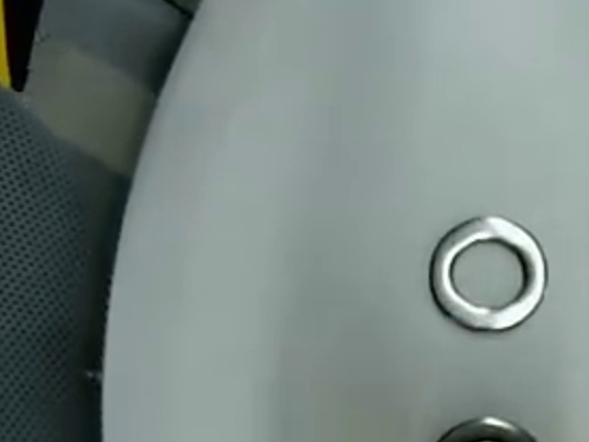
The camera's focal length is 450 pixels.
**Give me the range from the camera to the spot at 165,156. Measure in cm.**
19.7 cm.

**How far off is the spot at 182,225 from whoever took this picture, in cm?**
17.8 cm.

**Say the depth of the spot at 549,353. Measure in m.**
0.111 m.

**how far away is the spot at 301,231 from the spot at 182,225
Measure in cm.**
5.3 cm.

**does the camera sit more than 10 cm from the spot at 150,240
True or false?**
True.

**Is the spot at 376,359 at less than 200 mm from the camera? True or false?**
True.

